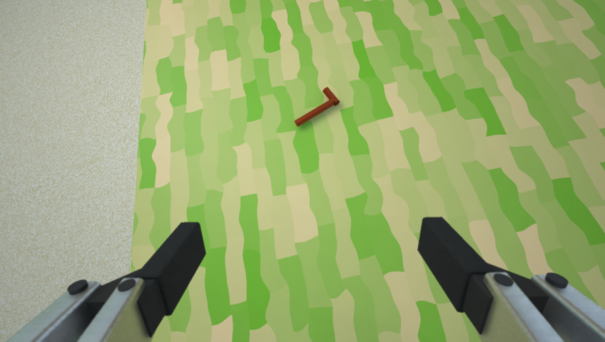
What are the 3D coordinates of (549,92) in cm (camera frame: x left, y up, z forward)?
(-24.5, 7.8, 24.5)

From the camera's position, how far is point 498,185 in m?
0.218

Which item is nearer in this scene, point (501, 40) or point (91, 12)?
point (501, 40)

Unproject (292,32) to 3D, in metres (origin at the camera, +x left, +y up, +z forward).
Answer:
(0.012, 0.166, 0.295)

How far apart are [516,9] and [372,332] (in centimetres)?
37.6

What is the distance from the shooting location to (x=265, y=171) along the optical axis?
238 mm

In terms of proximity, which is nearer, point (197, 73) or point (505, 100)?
point (505, 100)

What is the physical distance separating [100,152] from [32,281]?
668mm

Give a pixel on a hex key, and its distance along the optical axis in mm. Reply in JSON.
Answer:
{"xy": [319, 108], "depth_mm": 249}

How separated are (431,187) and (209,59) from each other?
0.277m

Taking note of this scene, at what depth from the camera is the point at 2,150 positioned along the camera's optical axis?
1407 millimetres

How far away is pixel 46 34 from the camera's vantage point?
1704 millimetres

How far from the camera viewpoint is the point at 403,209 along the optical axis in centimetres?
21.7

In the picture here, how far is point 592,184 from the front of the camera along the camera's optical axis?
21.3cm

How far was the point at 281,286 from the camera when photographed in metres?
0.203

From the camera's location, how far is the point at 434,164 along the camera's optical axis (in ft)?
0.750

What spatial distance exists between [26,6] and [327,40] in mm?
2784

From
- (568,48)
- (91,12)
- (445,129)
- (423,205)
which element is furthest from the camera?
(91,12)
